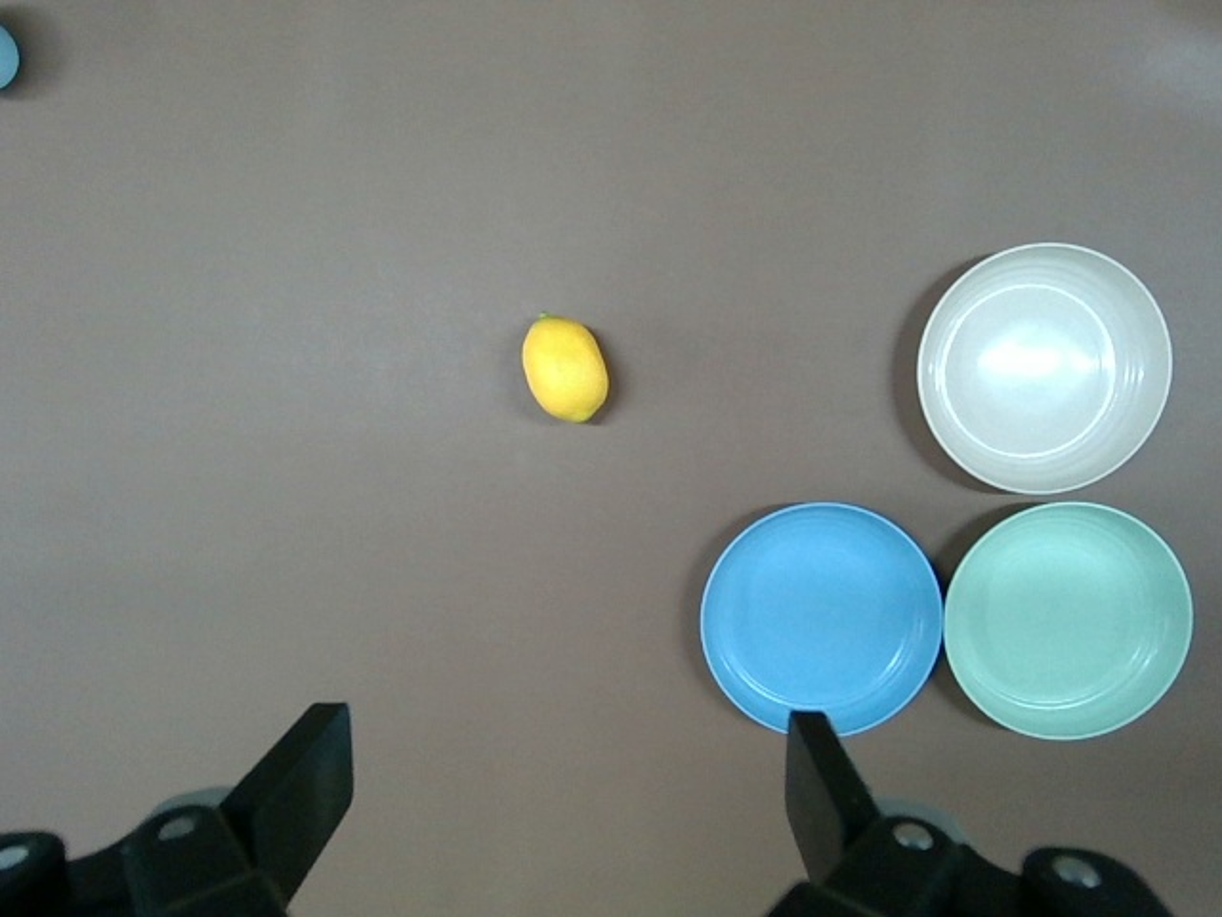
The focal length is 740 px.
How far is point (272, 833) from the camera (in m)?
0.117
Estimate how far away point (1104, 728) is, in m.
0.607
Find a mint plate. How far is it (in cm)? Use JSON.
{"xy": [1068, 619], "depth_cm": 61.3}
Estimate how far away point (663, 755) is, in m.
0.647
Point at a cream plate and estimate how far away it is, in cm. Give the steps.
Location: (1047, 367)
Edges: (917, 368), (1173, 368)
Span in pixels = 1173 − 917 = 256 px
True span ≈ 20.1 cm
Depth = focal length × true span / span in pixels = 740 × 20.1 / 256 = 58.1 cm
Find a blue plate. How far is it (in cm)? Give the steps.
Location: (821, 618)
Edges: (699, 618), (942, 618)
Span in pixels = 942 − 699 = 243 px
True span ≈ 19.9 cm
Depth = focal length × true span / span in pixels = 740 × 19.9 / 243 = 60.6 cm
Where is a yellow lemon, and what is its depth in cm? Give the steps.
Location: (566, 367)
Edges: (566, 318), (566, 421)
Span in pixels = 421 − 318 = 103 px
True span ≈ 7.9 cm
Depth = focal length × true span / span in pixels = 740 × 7.9 / 103 = 56.8 cm
